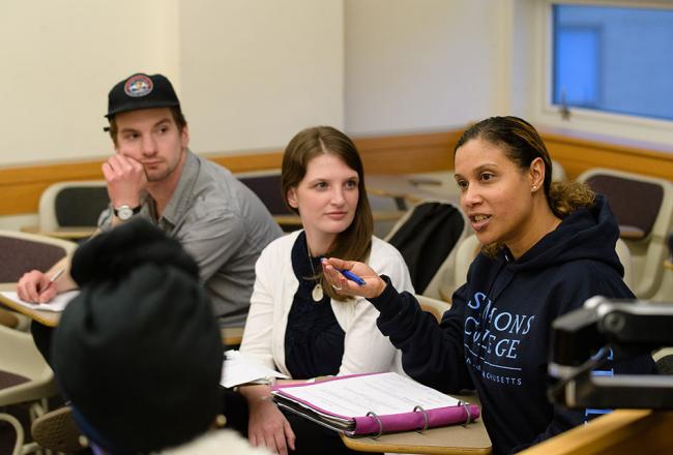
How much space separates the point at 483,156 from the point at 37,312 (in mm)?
1426

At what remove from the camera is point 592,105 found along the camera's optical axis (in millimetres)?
5555

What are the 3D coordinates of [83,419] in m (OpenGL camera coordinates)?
(-0.27, -0.20, -1.07)

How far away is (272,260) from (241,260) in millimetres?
468

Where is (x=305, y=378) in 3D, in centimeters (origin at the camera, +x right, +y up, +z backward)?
(-8, -42, -279)

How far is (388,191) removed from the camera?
16.0ft

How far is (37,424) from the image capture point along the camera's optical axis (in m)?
3.06

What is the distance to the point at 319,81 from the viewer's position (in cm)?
514

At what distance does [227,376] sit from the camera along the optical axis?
2492 mm

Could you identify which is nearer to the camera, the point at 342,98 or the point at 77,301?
the point at 77,301

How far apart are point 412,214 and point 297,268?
97 centimetres

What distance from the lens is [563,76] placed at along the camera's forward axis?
226 inches

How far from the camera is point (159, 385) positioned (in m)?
1.02

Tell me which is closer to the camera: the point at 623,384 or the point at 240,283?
the point at 623,384

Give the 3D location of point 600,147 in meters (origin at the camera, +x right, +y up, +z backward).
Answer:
(1.35, 0.41, -5.19)

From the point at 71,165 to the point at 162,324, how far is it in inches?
155

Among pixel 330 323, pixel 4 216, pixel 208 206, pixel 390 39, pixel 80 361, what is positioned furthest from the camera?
pixel 390 39

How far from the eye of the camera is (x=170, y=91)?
3.37 meters

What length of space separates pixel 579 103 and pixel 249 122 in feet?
6.21

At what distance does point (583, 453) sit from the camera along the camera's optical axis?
1358 millimetres

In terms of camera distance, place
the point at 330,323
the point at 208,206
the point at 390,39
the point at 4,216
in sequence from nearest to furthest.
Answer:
the point at 330,323
the point at 208,206
the point at 4,216
the point at 390,39

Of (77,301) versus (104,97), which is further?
(104,97)

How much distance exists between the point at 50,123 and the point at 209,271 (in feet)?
6.03
